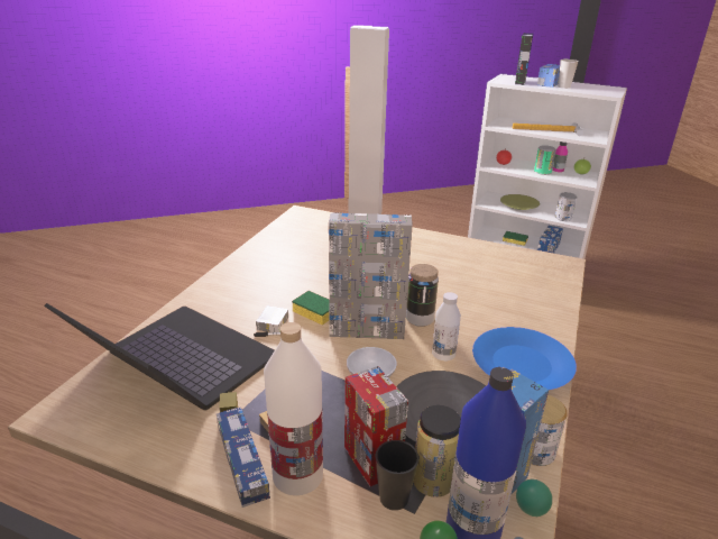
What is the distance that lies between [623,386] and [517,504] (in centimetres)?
136.5

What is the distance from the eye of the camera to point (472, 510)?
2.685ft

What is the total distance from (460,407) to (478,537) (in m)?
0.31

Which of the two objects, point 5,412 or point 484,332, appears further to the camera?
point 5,412

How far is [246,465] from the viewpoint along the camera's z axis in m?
0.95

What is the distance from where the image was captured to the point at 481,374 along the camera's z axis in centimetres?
121.8

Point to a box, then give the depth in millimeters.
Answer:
(242, 457), 960 millimeters

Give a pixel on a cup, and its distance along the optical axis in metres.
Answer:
(393, 482), 0.874 metres

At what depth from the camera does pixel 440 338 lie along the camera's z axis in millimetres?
1232

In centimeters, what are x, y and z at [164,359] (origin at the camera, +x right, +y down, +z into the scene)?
(-42.2, 19.6, 122.0)

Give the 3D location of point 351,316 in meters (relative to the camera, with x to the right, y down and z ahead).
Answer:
(-0.017, 0.107, 1.293)

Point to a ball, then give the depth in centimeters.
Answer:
(534, 498), 88.6 centimeters

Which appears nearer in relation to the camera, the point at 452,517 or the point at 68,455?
the point at 452,517

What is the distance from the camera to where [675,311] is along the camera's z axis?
254.0cm

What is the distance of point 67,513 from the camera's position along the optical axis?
5.199 ft

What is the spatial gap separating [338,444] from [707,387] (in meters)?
1.71

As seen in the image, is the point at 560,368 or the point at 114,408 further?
the point at 560,368

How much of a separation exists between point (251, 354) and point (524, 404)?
2.056 feet

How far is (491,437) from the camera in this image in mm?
745

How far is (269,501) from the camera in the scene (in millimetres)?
929

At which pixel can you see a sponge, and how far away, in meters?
[312,307], 1.374 meters
